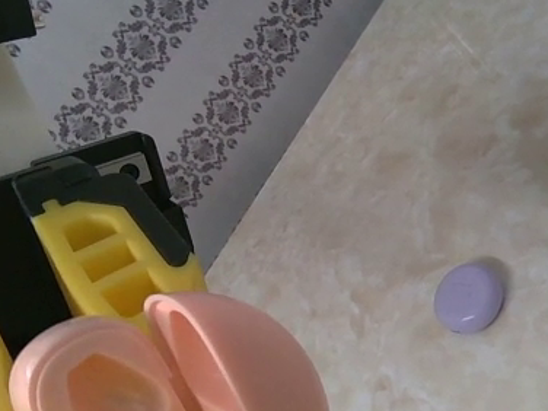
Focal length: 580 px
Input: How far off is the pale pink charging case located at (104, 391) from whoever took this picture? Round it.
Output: The pale pink charging case located at (104, 391) is at a depth of 9 cm.
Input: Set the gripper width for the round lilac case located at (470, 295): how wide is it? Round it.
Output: A gripper closing on the round lilac case located at (470, 295) needs an opening of about 5 cm.
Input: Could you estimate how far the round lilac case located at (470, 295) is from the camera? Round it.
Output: Looking through the camera, the round lilac case located at (470, 295) is about 38 cm away.
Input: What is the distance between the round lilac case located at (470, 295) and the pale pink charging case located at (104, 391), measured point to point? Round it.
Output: The round lilac case located at (470, 295) and the pale pink charging case located at (104, 391) are 32 cm apart.
